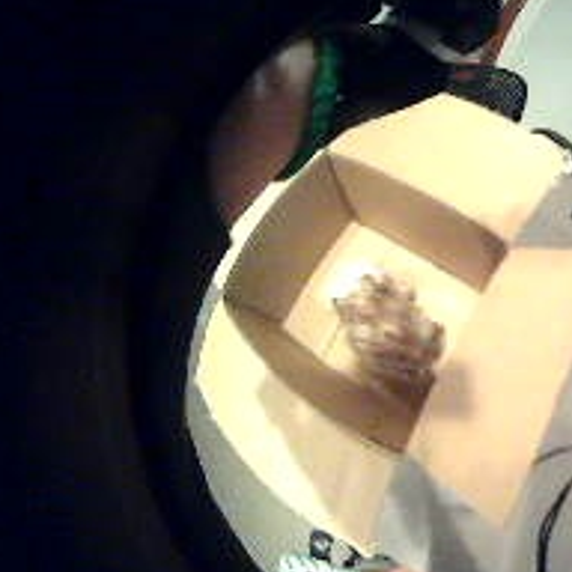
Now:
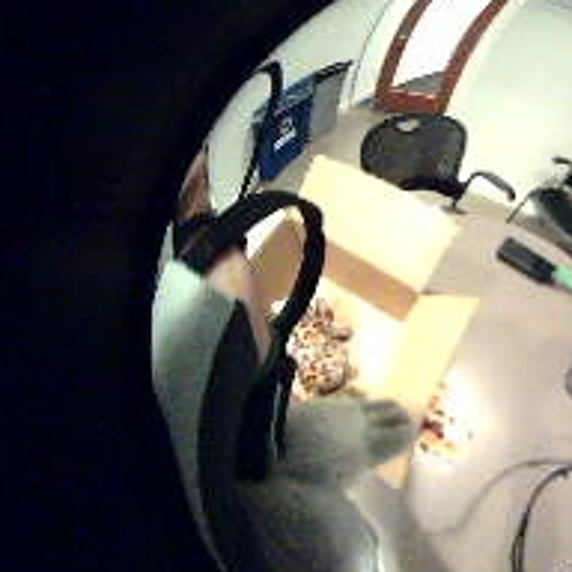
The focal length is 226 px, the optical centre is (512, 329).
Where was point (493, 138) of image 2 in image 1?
[550, 94]
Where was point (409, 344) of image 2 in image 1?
[503, 312]
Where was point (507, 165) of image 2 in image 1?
[567, 124]
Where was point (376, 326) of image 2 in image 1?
[438, 287]
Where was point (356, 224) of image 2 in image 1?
[424, 155]
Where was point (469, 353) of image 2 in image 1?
hidden
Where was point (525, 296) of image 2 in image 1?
out of view
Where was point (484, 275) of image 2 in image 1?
[560, 236]
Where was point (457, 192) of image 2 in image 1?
hidden
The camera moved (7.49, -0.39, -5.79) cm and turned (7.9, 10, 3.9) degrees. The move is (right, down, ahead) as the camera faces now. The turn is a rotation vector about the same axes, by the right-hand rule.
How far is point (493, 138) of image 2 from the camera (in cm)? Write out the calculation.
Same point in image 1: (550, 94)
Lens distortion: too large to triangulate
Depth by eye ≈ 132.4 cm
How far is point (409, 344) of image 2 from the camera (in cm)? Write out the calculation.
Same point in image 1: (503, 312)
Lens distortion: too large to triangulate
Depth by eye ≈ 23.6 cm
